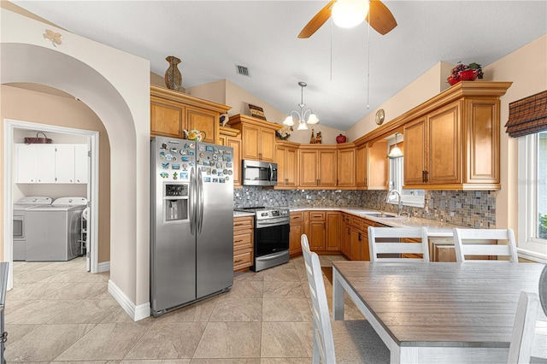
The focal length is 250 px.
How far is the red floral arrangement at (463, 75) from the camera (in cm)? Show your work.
Opposite edges: (447, 79), (482, 71)
Real size ≈ 34.0 cm
Size in pixels = √((482 - 447)² + (79 - 71)²) = 36 px
Distance from the camera = focal length × real size / size in pixels = 250 × 34.0 / 36 = 236.1 cm
